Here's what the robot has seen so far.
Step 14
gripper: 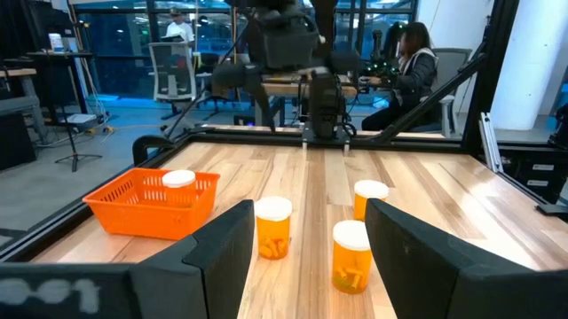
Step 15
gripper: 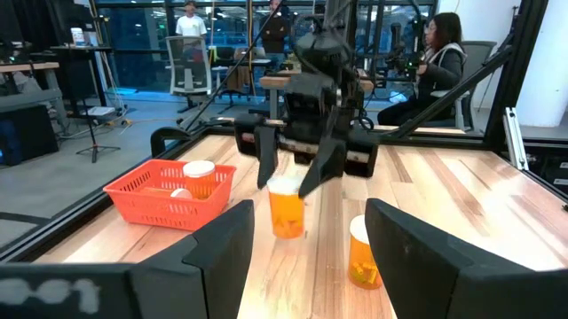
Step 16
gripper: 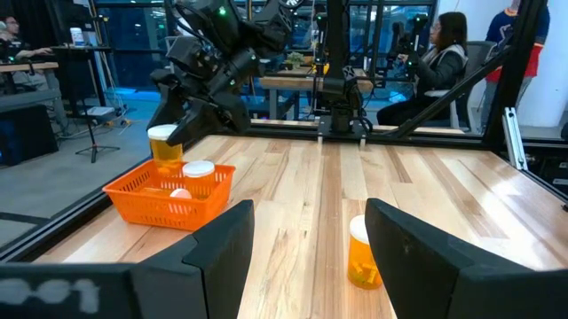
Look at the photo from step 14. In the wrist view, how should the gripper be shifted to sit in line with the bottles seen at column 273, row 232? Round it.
left by 3 cm, then down by 14 cm
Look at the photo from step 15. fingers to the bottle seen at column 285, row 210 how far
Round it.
22 cm
